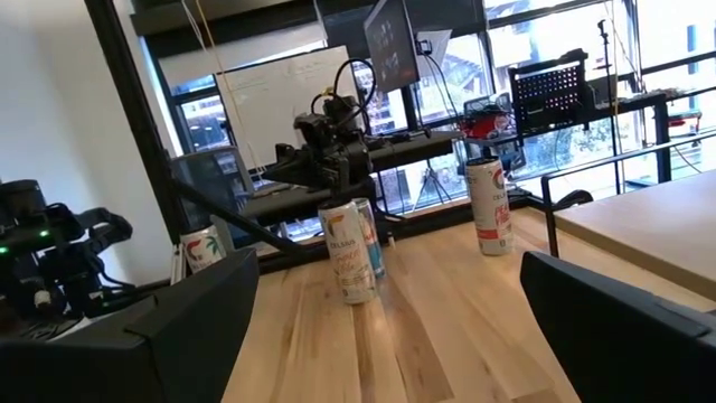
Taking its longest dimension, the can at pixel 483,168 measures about 160 mm.
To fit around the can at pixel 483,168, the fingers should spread 57 mm.
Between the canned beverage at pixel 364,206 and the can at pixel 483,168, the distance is 196 mm.
